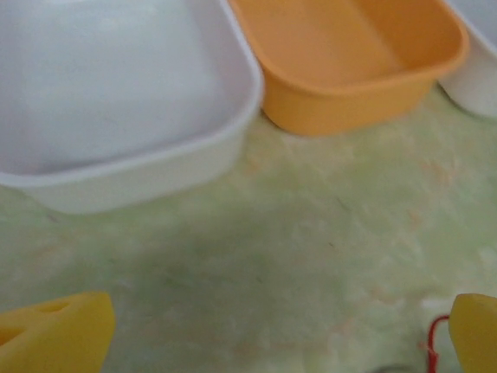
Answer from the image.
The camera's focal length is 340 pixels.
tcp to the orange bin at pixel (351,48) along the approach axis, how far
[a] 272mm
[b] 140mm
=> [a]
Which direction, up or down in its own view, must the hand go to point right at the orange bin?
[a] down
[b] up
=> [b]
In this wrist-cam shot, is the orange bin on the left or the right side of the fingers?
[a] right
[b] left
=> [a]
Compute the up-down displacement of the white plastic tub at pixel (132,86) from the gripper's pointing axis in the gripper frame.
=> 9mm up
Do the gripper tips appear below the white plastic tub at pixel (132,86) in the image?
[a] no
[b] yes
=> [b]
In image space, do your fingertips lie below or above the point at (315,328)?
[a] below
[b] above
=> [b]
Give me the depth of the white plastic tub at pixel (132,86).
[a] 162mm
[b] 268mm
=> [b]
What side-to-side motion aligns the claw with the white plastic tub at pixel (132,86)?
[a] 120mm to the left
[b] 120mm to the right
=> [a]
